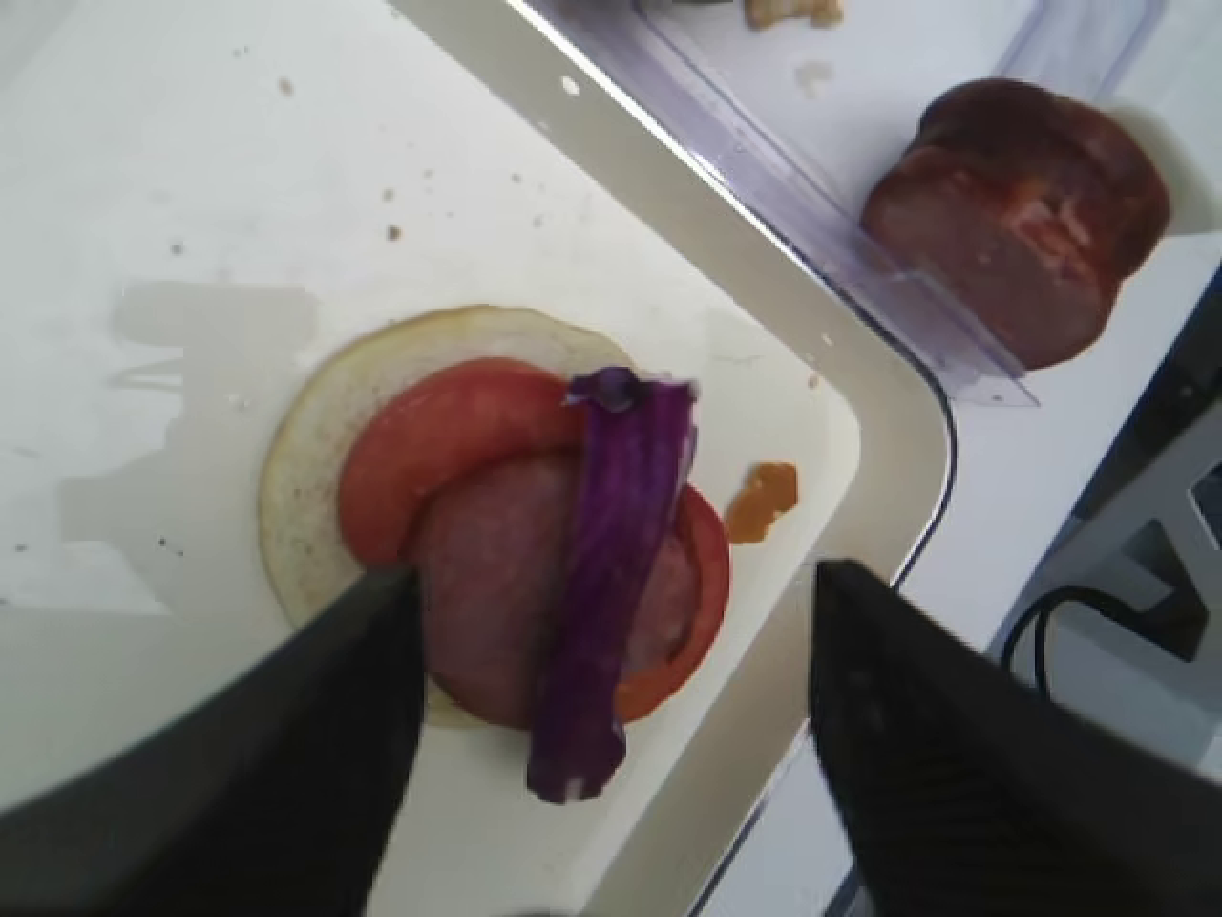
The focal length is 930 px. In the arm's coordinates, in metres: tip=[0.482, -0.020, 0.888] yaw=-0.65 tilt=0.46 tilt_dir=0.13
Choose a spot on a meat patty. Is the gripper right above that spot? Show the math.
Meat patty: at (489, 539)
Where the gripper would land: (505, 540)
Error right in the picture ≈ -0.003 m
Error up in the picture ≈ 0.000 m
Picture right, in the arm's axes = (cos(yaw), sin(yaw)) = (cos(-0.65), sin(-0.65)) = (0.796, -0.605)
Picture up, in the arm's axes = (-sin(yaw), cos(yaw)) = (0.605, 0.796)
Move = error right * picture right + error up * picture up = -0.003 * (0.796, -0.605) + 0.000 * (0.605, 0.796) = (-0.002, 0.002) m
New position = tip + move = (0.482, -0.020) + (-0.002, 0.002) = (0.480, -0.018) m
Distance to move = sqrt((-0.002)^2 + 0.002^2) = 0.003 m
Lined up (within 0.02 m)? 0.003 < 0.02, so yes
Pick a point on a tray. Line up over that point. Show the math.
Tray: at (197, 214)
Where the gripper would land: (505, 540)
Error right in the picture ≈ -0.053 m
Error up in the picture ≈ 0.064 m
Picture right, in the arm's axes = (cos(yaw), sin(yaw)) = (cos(-0.65), sin(-0.65)) = (0.796, -0.605)
Picture up, in the arm's axes = (-sin(yaw), cos(yaw)) = (0.605, 0.796)
Move = error right * picture right + error up * picture up = -0.053 * (0.796, -0.605) + 0.064 * (0.605, 0.796) = (-0.003, 0.083) m
New position = tip + move = (0.482, -0.020) + (-0.003, 0.083) = (0.479, 0.063) m
Distance to move = sqrt((-0.003)^2 + 0.083^2) = 0.083 m
Lined up to begin with (within 0.02 m)? 0.083 >= 0.02, so no
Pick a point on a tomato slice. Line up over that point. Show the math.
Tomato slice: at (482, 411)
Where the gripper would land: (505, 540)
Error right in the picture ≈ -0.002 m
Error up in the picture ≈ 0.025 m
Picture right, in the arm's axes = (cos(yaw), sin(yaw)) = (cos(-0.65), sin(-0.65)) = (0.796, -0.605)
Picture up, in the arm's axes = (-sin(yaw), cos(yaw)) = (0.605, 0.796)
Move = error right * picture right + error up * picture up = -0.002 * (0.796, -0.605) + 0.025 * (0.605, 0.796) = (0.014, 0.021) m
New position = tip + move = (0.482, -0.020) + (0.014, 0.021) = (0.496, 0.001) m
Distance to move = sqrt(0.014^2 + 0.021^2) = 0.025 m
Lined up to begin with (within 0.02 m)? 0.025 >= 0.02, so no
